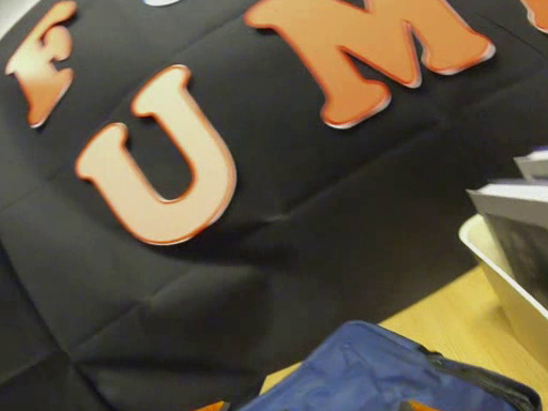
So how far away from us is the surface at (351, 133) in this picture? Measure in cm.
54.2 cm
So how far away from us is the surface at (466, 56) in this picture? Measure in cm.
46.9 cm
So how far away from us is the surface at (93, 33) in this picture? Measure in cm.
61.6 cm
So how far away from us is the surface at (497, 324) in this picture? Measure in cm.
40.7 cm
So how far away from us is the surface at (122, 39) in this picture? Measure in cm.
60.3 cm
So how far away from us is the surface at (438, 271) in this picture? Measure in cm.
57.9 cm
